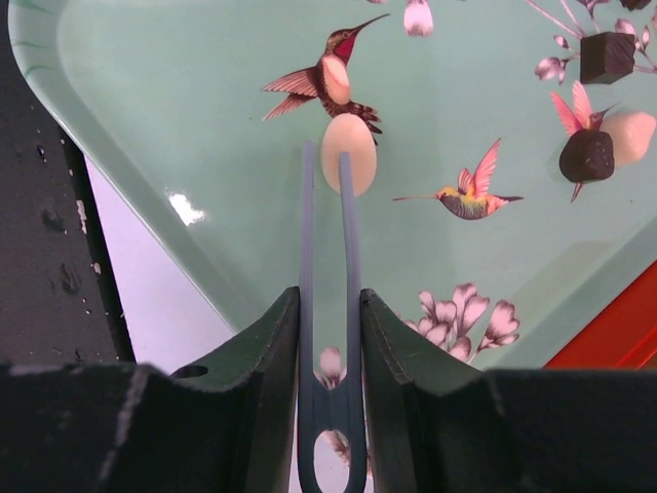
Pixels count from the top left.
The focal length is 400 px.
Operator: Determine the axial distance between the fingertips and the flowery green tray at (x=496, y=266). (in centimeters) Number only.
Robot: 6.4
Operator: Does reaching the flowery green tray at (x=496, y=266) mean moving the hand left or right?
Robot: right
